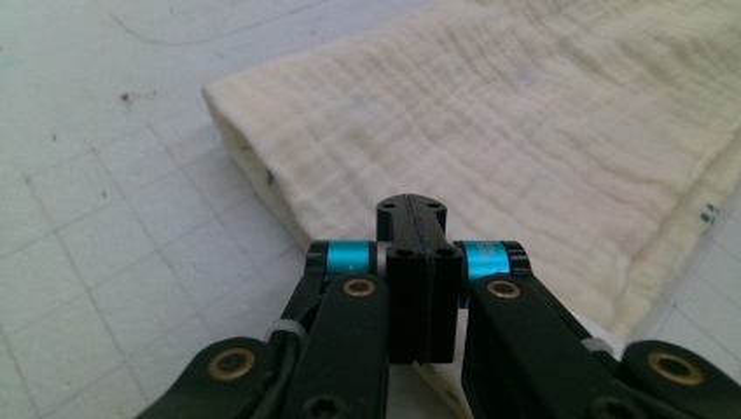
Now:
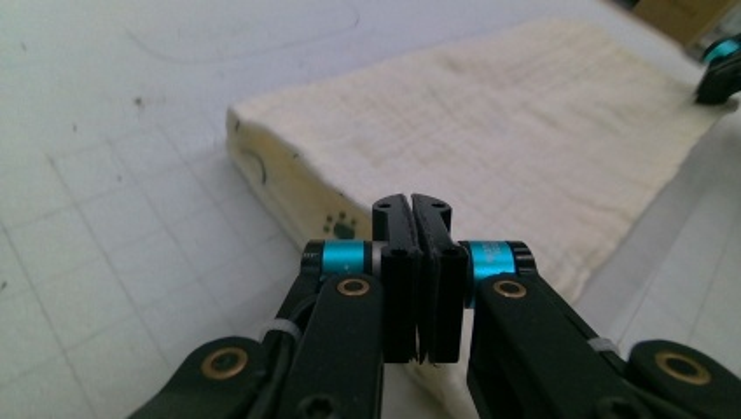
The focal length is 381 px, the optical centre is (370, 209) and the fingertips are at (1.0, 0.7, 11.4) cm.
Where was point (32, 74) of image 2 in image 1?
[7, 78]
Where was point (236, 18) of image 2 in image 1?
out of view
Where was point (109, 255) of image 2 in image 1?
[93, 292]
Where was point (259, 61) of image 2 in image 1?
[263, 35]
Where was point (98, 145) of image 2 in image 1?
[81, 155]
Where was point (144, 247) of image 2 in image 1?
[133, 277]
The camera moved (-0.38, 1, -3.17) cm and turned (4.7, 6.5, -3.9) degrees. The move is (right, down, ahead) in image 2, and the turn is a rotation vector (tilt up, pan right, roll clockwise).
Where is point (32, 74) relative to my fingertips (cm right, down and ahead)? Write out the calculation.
Match in image 1: (7, 78)
Lens distortion: small
Corrected for the turn = (7, 78) rotated by (-4.7, -6.5, 3.9) degrees = (-63, 70)
Shift in x = -63 − 32 = -95 px
Pixels from centre = -63 − 370 = -433 px
Depth = (focal length × move right − pixels from centre × move ahead) / shift = (381 × (-0.38) − (-433) × (-3.17)) / (-95) = (-144.78 − 1372.61) / (-95) = -1517.39 / (-95) = 16.0 cm
Right of the camera ≈ -14.4 cm
Down from the camera ≈ -5.8 cm
From the fingertips = (right, down, depth) − fingertips = (-14.4, -5.8, 16.0) − (1.0, 0.7, 11.4) = (-15.4, -6.5, 4.6) cm
If I closed now, would that point be between the fingertips? no
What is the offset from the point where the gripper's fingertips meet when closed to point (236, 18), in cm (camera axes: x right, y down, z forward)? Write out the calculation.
Match in image 1: out of view, so can't triangulate
Estimated depth ≈ 22.4 cm
Right of the camera ≈ -8.0 cm
Down from the camera ≈ -11.4 cm
From the fingertips = (right, down, depth) − fingertips = (-8.0, -11.4, 22.4) − (1.0, 0.7, 11.4) = (-9.0, -12.1, 11.0) cm
If I closed now, would that point be between the fingertips? no
